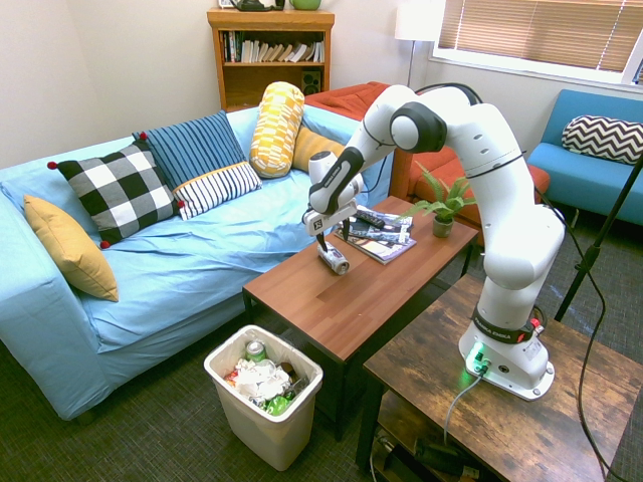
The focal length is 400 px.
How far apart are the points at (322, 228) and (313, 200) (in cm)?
20.1
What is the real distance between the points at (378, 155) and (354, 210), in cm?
39.4
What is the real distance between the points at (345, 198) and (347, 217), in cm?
23.7
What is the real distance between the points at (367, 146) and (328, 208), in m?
0.219
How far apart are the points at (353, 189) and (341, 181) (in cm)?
11.4
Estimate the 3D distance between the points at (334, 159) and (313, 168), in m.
0.065
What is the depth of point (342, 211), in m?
1.316
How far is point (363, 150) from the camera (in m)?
0.963
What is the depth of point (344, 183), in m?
1.026
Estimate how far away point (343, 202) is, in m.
1.119
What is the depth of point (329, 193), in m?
1.072
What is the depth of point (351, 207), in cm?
133.1
